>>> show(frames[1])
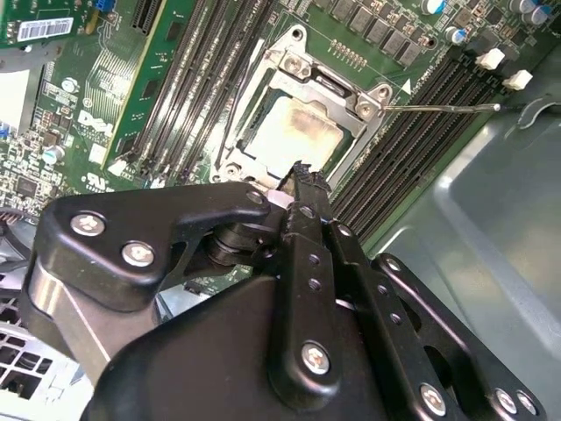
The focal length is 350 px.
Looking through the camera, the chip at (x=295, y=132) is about 7.6 inches away.
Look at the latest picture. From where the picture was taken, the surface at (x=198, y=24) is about 6.7 inches away.
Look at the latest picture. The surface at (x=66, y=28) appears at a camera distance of 5.6 inches.
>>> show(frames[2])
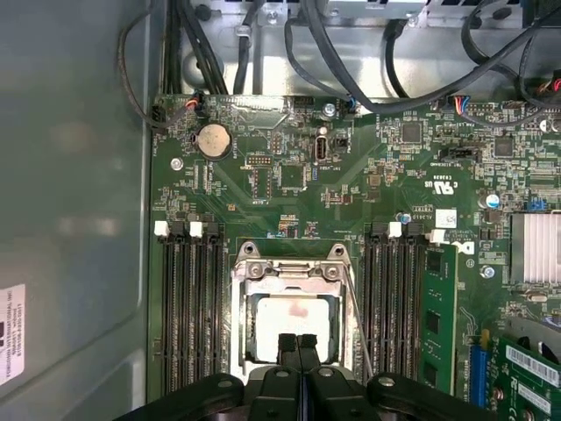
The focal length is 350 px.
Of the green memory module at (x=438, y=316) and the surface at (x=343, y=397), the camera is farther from the green memory module at (x=438, y=316).
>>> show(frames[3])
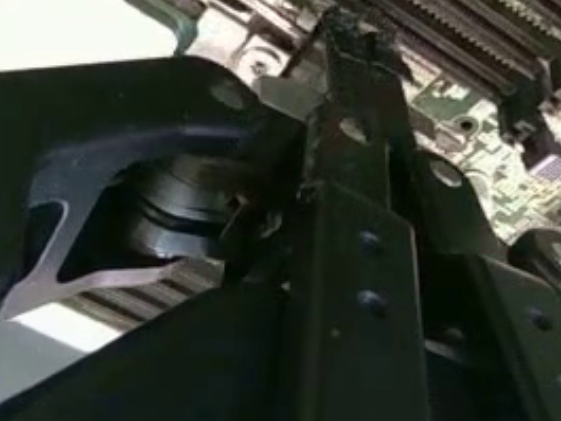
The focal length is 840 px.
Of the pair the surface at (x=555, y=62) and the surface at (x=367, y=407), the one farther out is the surface at (x=555, y=62).
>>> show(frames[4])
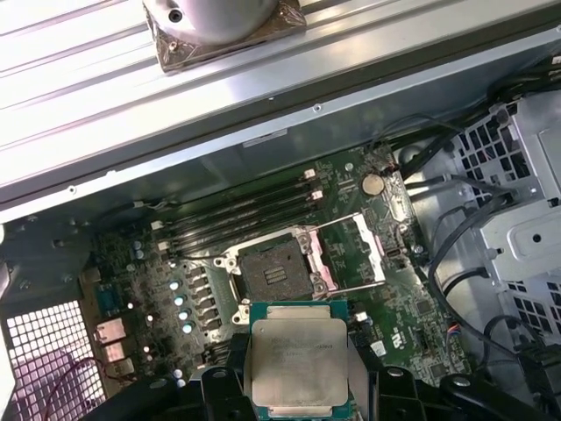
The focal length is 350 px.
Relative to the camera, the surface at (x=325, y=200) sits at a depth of 12.9 inches.
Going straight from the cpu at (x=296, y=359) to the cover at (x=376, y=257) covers 5.7 inches.
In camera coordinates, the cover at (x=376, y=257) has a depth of 10.9 inches.
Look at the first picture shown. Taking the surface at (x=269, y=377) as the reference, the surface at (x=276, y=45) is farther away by 4.5 inches.
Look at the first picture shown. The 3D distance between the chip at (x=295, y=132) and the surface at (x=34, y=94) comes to 5.6 inches.
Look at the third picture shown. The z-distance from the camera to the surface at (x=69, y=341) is 9.5 inches.
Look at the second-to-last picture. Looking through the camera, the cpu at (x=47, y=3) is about 6.1 inches away.
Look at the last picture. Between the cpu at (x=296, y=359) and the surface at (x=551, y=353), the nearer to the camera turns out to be the cpu at (x=296, y=359).
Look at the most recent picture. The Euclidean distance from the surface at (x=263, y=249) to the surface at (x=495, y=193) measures 8.0 inches.
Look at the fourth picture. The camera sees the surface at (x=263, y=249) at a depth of 12.8 inches.
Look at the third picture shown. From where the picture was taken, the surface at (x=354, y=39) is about 5.7 inches away.
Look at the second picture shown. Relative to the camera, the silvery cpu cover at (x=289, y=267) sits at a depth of 8.3 inches.
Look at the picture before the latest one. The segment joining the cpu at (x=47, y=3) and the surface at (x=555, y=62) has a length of 3.8 inches.
